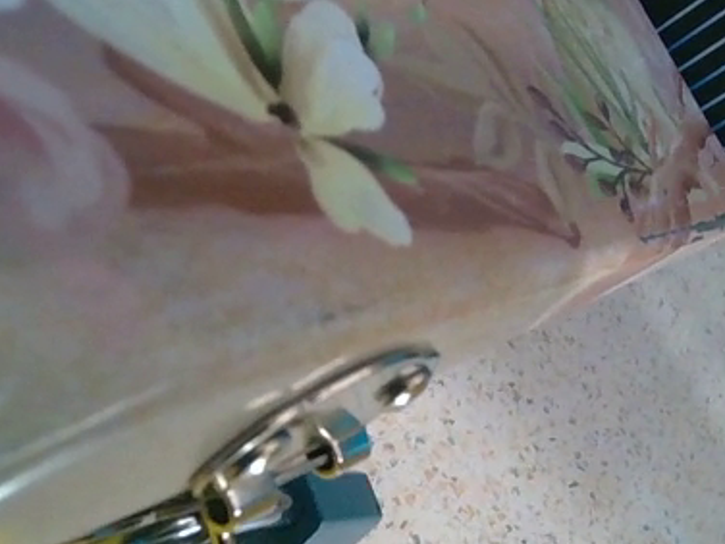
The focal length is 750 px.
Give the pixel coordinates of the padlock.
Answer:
[294,533]

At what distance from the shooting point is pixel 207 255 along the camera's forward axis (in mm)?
61

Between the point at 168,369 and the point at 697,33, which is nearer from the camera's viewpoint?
the point at 168,369

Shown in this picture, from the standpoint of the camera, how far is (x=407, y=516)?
6.28 inches

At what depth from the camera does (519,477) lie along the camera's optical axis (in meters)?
0.19

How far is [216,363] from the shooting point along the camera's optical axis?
58 millimetres

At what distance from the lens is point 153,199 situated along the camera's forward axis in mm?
60

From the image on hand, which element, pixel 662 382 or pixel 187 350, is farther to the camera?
pixel 662 382

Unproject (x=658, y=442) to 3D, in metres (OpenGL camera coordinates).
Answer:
(0.106, -0.061, -0.258)

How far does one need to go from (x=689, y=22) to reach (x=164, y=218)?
62.0cm

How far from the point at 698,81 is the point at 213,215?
0.61m

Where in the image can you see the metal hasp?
(361, 392)

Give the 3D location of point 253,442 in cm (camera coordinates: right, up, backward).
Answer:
(-1.0, -1.6, -6.9)

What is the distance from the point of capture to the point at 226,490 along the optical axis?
7.1 centimetres

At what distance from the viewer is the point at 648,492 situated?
23.7 cm

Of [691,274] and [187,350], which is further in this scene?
[691,274]

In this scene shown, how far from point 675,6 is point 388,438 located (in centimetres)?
54.6

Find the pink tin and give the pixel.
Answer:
(159,170)

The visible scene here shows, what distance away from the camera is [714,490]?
0.895ft

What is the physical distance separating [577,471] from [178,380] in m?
0.18
